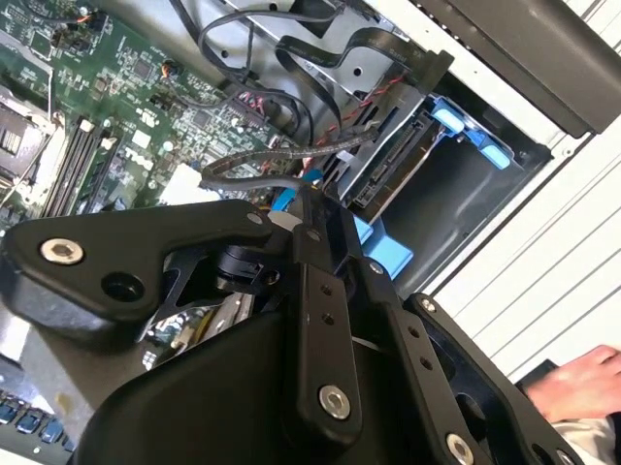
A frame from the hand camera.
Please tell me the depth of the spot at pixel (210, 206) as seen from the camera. 10.7 cm
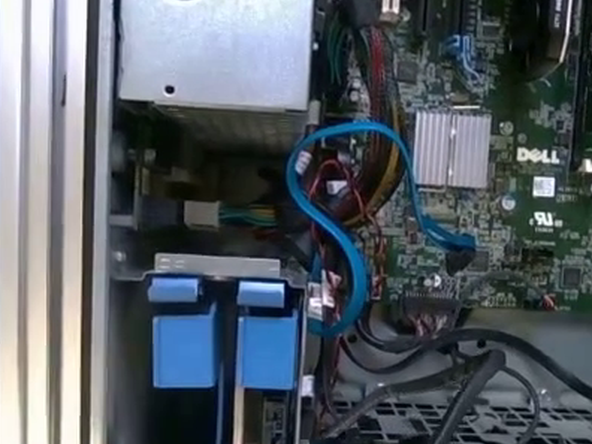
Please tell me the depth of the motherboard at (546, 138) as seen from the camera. 35.0 cm
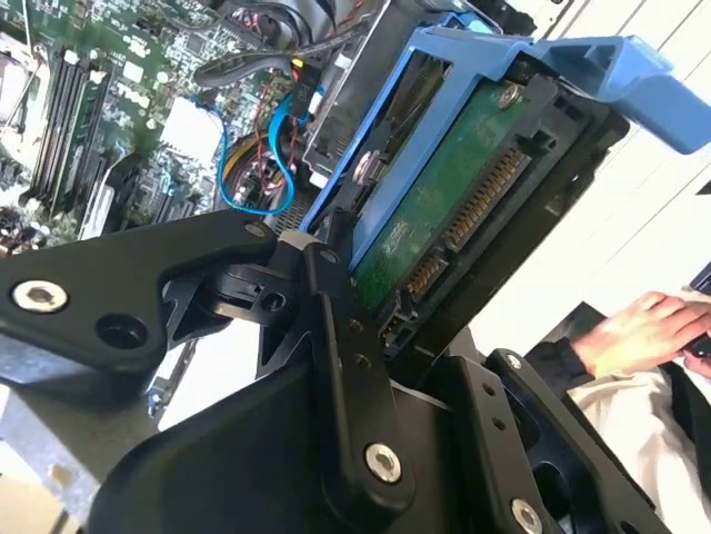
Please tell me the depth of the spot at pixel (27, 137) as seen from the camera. 38.3 cm
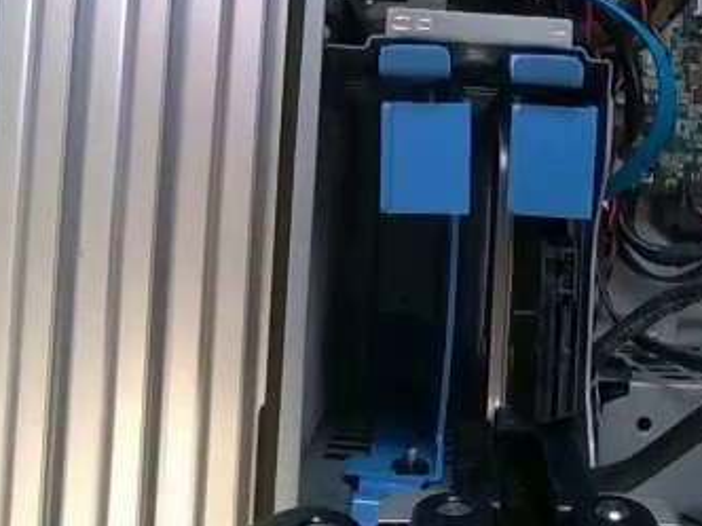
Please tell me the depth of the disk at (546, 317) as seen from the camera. 19.7 cm
